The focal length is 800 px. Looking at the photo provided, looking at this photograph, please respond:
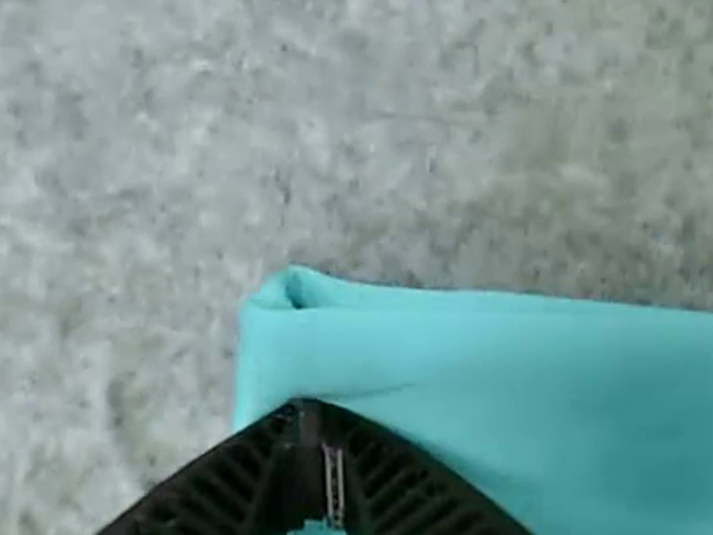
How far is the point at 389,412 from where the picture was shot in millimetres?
120

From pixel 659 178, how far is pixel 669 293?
1.9 centimetres

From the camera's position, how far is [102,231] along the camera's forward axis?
117 mm

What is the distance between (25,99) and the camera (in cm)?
11.2

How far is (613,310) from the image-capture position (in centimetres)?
11.6

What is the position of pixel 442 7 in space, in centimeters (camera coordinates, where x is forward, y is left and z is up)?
(11.4, -1.2, 3.7)

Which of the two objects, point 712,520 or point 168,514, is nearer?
point 168,514

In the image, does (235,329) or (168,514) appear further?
(235,329)

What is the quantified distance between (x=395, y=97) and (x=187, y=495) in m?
0.062

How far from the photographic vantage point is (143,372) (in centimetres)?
12.2

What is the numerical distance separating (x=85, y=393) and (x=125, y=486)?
0.054 feet

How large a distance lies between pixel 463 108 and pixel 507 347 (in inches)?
1.40

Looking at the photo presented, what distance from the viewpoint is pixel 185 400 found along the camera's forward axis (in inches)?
4.85

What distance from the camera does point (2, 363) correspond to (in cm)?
12.0

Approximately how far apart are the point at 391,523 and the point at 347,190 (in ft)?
0.157

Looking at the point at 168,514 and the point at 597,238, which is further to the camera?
the point at 597,238

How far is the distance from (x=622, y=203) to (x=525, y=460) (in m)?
0.042

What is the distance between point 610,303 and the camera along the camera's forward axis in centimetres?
11.6

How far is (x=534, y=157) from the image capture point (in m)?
0.120

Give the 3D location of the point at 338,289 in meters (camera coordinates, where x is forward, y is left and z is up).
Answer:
(0.118, 0.003, -0.003)

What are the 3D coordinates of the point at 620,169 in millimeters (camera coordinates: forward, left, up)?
(122, -40, 15)
